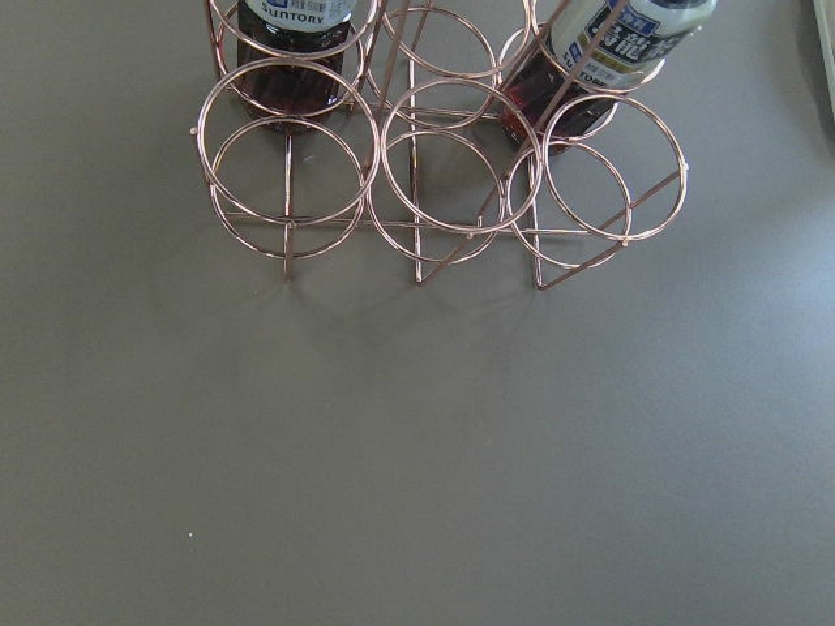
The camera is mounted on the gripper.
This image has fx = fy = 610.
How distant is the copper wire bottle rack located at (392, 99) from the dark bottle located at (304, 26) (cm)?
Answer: Roughly 14cm in a straight line.
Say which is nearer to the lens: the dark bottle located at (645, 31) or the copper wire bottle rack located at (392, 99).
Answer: It's the dark bottle.
